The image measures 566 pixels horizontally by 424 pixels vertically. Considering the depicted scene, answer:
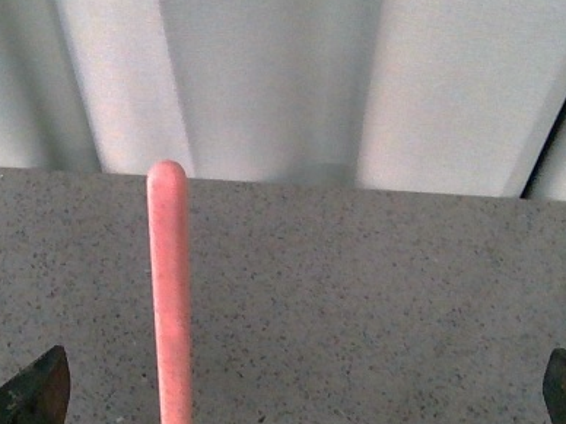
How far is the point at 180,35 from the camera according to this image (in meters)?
0.320

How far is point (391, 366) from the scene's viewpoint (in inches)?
12.45

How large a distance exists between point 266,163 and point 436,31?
0.501 feet

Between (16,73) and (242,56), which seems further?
(16,73)

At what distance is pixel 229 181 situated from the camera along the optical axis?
411mm

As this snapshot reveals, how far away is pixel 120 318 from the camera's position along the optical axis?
33.0 cm

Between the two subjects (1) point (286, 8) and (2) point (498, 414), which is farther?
(1) point (286, 8)

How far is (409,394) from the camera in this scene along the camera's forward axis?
30.6cm

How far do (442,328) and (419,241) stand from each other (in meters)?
0.065

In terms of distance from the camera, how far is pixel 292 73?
37.2 centimetres

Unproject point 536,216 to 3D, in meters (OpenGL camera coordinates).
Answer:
(0.168, -0.003, -0.396)

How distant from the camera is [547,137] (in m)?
0.410

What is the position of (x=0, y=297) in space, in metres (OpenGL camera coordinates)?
(-0.170, -0.052, -0.337)

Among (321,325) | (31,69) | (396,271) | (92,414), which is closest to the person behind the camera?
(92,414)

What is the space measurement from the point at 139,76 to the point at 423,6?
6.52 inches

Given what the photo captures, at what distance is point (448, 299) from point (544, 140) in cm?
13.1

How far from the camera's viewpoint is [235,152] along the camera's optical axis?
402 mm

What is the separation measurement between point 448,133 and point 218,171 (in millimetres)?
156

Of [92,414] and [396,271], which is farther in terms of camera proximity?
[396,271]

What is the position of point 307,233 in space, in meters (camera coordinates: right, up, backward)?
(0.015, -0.014, -0.379)

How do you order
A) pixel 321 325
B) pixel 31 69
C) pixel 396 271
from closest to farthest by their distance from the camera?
1. pixel 321 325
2. pixel 396 271
3. pixel 31 69

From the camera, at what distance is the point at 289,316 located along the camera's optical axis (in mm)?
336

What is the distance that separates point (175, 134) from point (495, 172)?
0.698 feet
